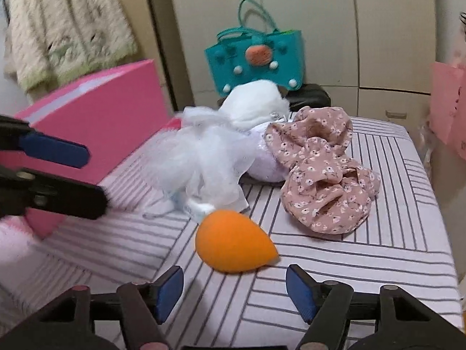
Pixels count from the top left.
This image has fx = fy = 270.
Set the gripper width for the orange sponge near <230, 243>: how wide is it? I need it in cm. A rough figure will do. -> Probably around 5 cm.
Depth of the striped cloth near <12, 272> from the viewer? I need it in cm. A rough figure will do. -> Roughly 20 cm from the viewpoint.
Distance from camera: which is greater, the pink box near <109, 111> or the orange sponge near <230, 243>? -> The farther one is the pink box.
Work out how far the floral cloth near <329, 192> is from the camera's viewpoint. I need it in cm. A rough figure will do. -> Estimated at 18 cm.
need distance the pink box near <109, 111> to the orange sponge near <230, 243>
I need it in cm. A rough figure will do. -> Looks like 25 cm.
